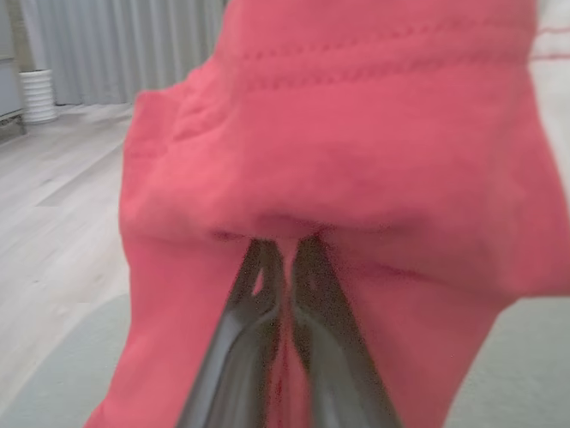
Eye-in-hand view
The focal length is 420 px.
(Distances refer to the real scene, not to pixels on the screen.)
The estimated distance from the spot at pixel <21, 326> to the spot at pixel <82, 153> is 1.54 m.
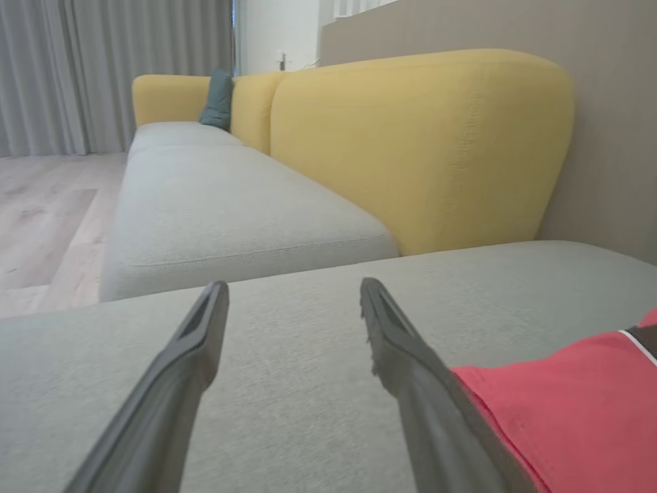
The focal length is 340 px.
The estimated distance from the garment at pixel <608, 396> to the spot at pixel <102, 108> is 3.82 m.
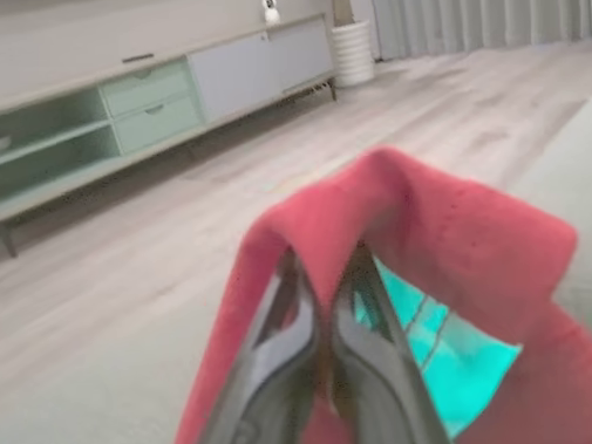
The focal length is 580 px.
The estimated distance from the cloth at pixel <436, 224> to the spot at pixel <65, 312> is 1.62 m.
